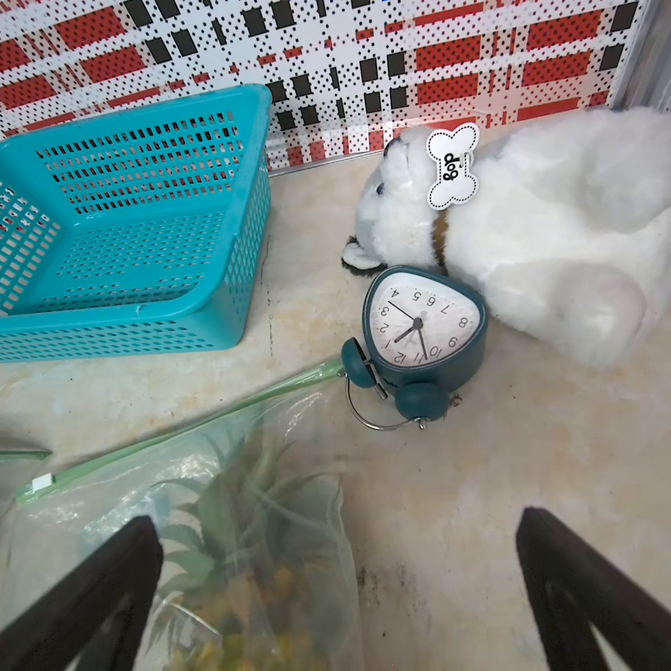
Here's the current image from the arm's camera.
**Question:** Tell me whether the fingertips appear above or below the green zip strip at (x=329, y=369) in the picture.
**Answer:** below

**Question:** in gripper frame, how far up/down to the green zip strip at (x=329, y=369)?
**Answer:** down 8.1 centimetres

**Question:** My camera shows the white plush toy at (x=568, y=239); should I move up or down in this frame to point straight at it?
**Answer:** up

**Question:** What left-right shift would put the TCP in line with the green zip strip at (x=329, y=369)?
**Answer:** left 0.7 centimetres

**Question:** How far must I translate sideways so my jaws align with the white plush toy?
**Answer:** right 13.7 centimetres

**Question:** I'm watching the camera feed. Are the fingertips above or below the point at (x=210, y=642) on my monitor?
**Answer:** above

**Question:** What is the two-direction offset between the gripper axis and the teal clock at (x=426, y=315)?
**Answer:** right 6.2 centimetres, down 2.1 centimetres

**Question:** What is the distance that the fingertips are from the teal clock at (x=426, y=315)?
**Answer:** approximately 18.9 centimetres

